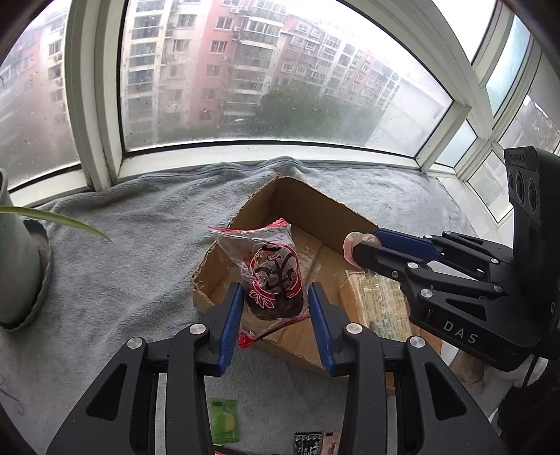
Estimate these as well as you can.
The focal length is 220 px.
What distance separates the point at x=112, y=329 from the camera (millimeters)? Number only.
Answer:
141
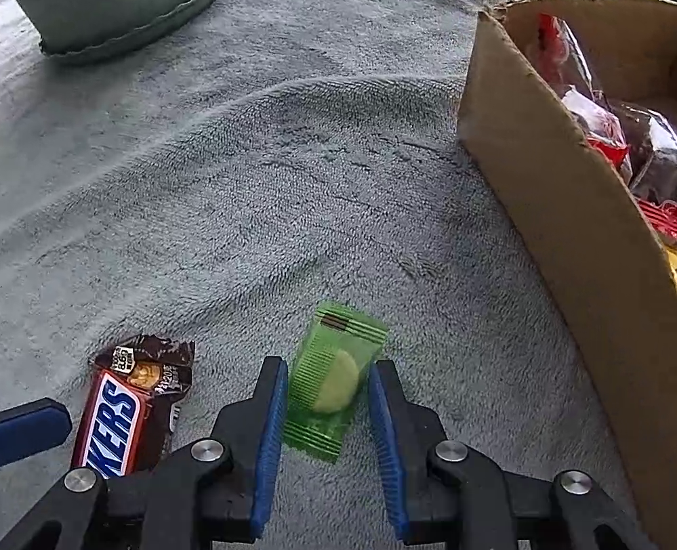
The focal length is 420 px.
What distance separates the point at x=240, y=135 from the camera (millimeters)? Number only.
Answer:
167
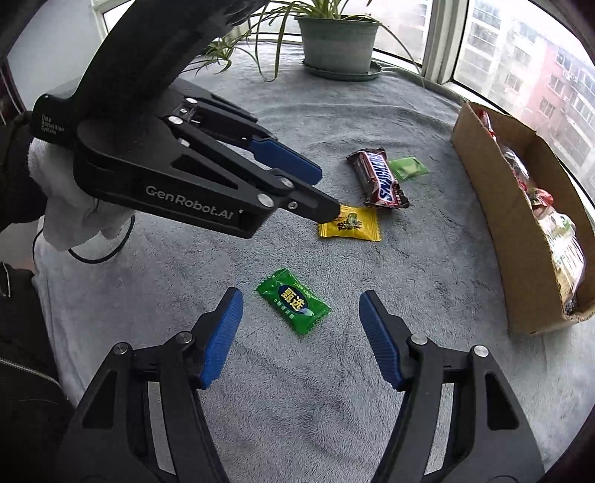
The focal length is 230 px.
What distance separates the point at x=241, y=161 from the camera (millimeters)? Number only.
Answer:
93
